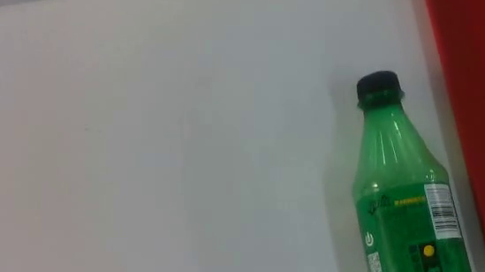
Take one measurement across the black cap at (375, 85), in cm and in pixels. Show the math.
True size: about 2.7 cm
Opposite edges: (357, 88), (398, 83)
Apparent size = sqrt((398 - 357)^2 + (88 - 83)^2) = 41 px
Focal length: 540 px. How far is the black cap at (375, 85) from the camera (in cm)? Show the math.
Distance = focal length * true size / apparent size = 540 * 2.7 / 41 = 35.6 cm
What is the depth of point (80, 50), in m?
0.395
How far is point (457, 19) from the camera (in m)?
0.421
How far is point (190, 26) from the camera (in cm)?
40.7
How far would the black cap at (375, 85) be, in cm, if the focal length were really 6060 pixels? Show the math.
Distance = focal length * true size / apparent size = 6060 * 2.7 / 41 = 399.1 cm
